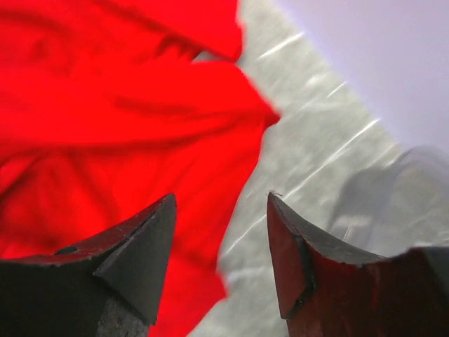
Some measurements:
the red cloth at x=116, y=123 depth along approach from the fingertips: 4 inches
lateral correction for the red cloth: left
